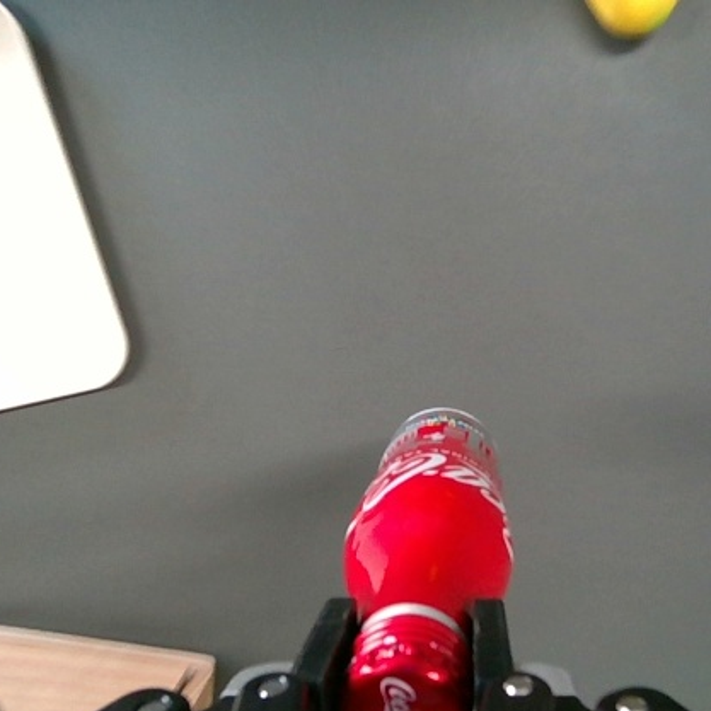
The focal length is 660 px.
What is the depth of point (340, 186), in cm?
44.8
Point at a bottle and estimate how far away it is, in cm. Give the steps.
Location: (428, 549)
Edges: (349, 592), (502, 595)
Size in pixels = √((502 - 349)² + (595 - 592)²) = 153 px
Physical size ≈ 3.9 cm
Depth = focal length × physical size / size in pixels = 660 × 3.9 / 153 = 16.8 cm
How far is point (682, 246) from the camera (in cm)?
46.1
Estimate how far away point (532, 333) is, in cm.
47.3
